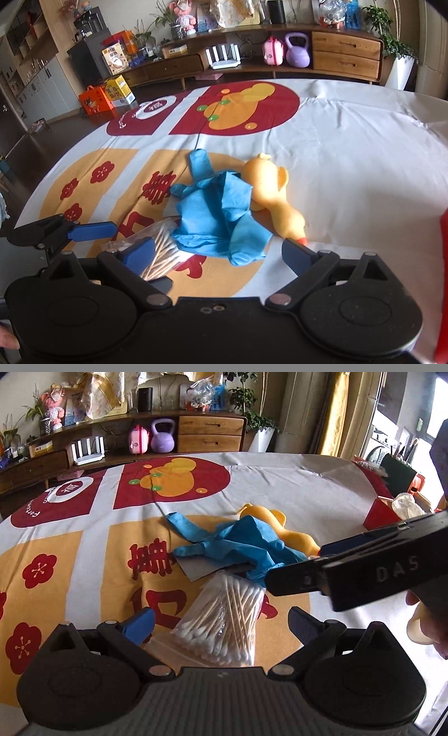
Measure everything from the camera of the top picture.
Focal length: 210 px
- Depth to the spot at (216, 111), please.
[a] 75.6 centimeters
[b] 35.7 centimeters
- b
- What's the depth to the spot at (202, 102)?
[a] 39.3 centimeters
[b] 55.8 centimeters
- a
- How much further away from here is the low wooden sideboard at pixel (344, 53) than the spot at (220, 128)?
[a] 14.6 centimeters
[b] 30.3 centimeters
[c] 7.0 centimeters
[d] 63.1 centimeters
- d
